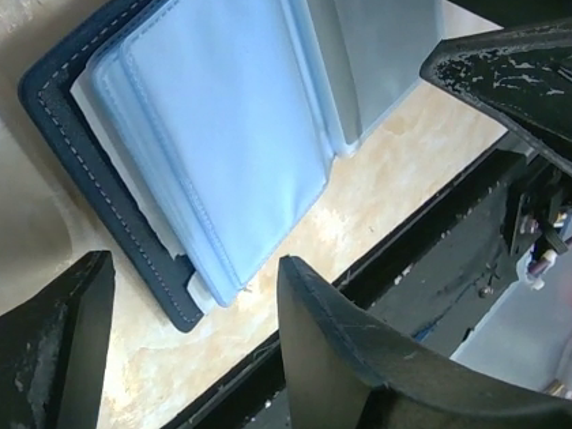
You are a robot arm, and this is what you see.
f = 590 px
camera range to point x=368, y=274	0.304 m
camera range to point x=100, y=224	0.150 m
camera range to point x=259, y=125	0.167 m
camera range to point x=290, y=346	0.124 m
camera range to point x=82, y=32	0.121 m
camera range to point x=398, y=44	0.205 m
